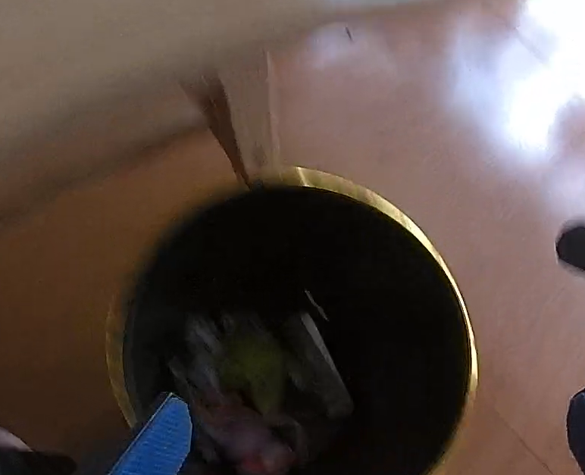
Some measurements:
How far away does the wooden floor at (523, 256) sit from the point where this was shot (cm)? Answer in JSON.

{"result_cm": 71.3}

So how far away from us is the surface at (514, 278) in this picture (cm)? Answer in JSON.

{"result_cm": 68.9}

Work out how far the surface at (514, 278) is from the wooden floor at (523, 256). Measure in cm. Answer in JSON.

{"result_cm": 5.1}

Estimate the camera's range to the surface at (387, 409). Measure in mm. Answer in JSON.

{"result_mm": 416}

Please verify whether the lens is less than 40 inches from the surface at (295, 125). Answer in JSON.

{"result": true}

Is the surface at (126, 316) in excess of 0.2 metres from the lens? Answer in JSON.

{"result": true}

